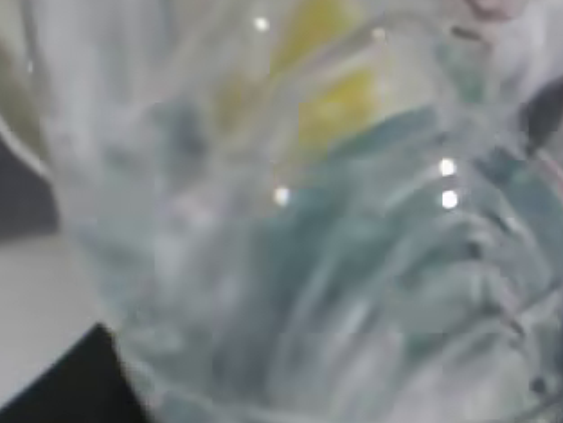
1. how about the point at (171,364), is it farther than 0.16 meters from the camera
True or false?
false
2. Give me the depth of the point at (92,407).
8.7 centimeters or so.
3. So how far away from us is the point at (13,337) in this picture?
27.6 centimeters, roughly.
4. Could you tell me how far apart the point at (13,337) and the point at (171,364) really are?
Straight line: 19.0 centimeters.
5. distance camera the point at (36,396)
8.9 centimeters from the camera.
